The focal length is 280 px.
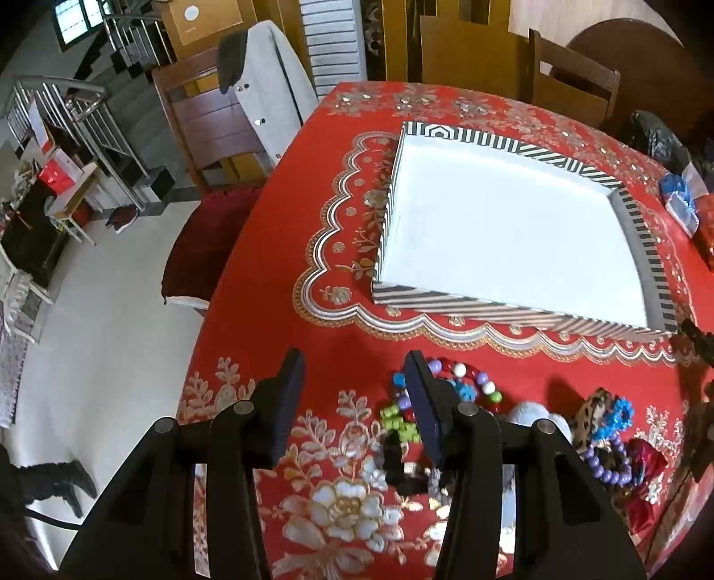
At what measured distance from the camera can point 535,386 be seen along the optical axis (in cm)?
16.9

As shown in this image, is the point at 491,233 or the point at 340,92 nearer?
the point at 491,233

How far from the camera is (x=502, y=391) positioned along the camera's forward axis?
0.17 metres

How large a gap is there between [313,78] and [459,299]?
106.5 cm

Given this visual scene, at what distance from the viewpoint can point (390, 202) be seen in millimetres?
217

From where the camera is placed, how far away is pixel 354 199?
10.66 inches

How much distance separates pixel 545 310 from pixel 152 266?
1.73 m

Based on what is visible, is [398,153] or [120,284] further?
[120,284]

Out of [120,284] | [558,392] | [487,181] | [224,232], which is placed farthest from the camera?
[120,284]

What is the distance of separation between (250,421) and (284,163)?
32.3 cm

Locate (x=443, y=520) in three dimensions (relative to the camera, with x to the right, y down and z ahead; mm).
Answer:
(62, 157, 133)

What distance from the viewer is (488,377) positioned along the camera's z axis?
17.8 cm

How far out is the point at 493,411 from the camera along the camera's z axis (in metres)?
0.16

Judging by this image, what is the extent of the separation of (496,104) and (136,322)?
1675mm

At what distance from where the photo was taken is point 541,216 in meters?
0.24

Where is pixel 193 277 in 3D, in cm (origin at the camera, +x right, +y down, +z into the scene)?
(-42.7, -3.8, 64.6)

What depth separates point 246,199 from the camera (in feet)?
2.52

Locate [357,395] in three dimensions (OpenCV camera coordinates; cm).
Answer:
(0.3, 7.2, 18.3)

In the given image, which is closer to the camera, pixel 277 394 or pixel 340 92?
pixel 277 394

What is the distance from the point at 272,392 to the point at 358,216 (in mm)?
206

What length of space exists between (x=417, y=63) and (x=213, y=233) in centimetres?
88.8

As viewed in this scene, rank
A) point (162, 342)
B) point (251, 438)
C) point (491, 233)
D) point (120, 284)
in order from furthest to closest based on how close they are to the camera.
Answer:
point (120, 284), point (162, 342), point (491, 233), point (251, 438)

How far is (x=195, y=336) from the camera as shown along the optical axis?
41.24 inches
